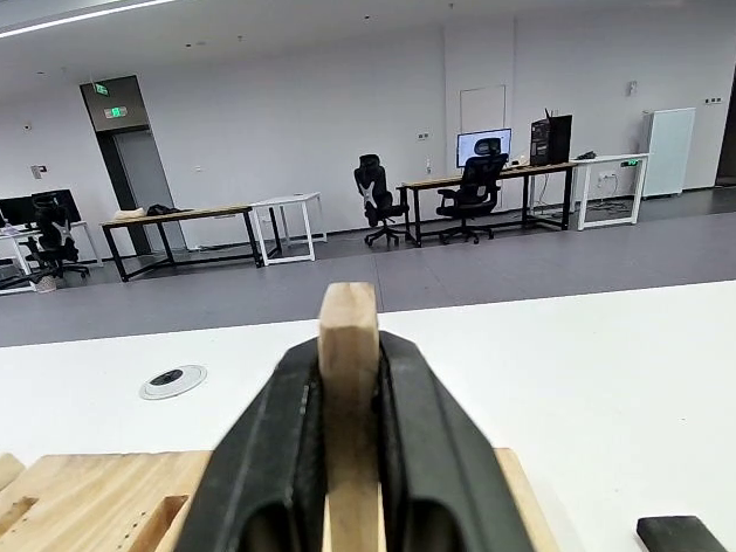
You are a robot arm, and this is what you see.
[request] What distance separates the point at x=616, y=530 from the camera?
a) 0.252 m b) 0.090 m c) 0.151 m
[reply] c) 0.151 m
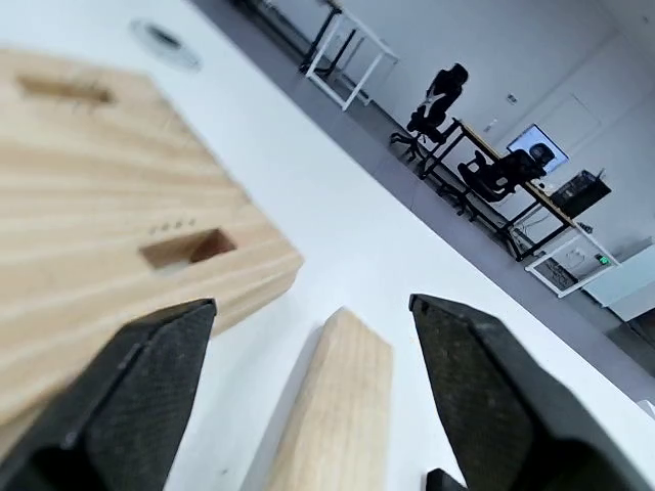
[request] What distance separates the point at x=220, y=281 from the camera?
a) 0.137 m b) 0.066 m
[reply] a) 0.137 m
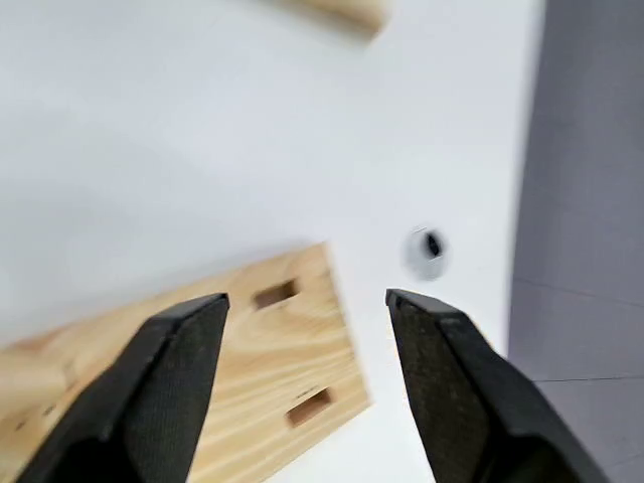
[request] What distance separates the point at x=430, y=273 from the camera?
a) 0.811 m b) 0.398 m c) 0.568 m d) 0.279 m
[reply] d) 0.279 m
